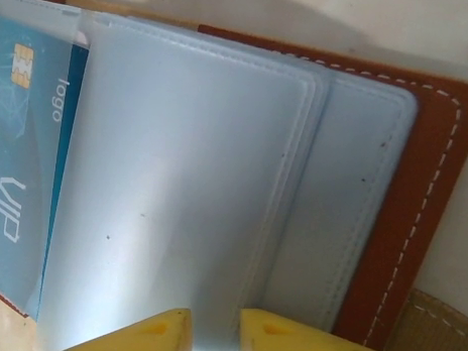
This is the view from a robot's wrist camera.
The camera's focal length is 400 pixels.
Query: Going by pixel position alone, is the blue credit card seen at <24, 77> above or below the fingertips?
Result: above
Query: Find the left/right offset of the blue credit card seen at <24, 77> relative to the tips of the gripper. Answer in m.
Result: left by 0.053 m
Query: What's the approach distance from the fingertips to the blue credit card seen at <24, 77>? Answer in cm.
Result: 4.1 cm
